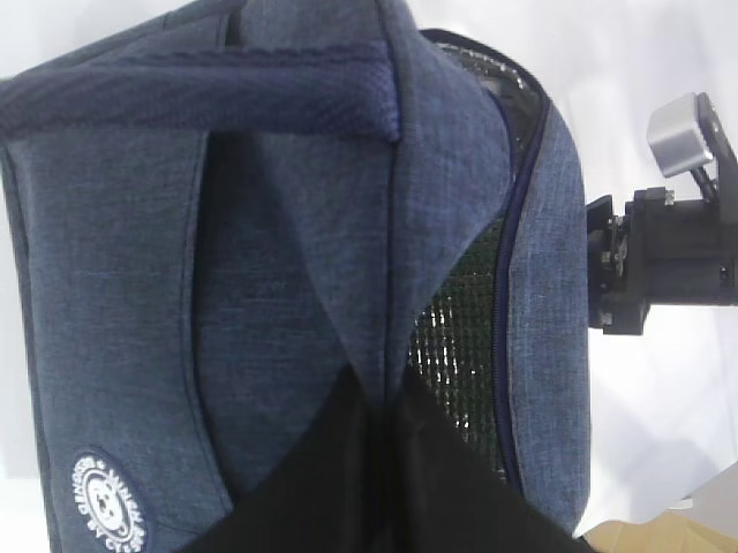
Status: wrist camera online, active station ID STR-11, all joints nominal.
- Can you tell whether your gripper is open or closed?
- No, I can't clearly make out my gripper's fingers in this view, so I can't tell.
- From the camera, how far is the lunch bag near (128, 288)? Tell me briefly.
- Roughly 149 millimetres.
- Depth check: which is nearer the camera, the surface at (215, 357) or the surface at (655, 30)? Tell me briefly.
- The surface at (215, 357), it seems.
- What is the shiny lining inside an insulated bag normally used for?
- Keeping food warm or cool
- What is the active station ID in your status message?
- STR-11
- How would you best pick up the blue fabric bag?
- Grip it by its top strap
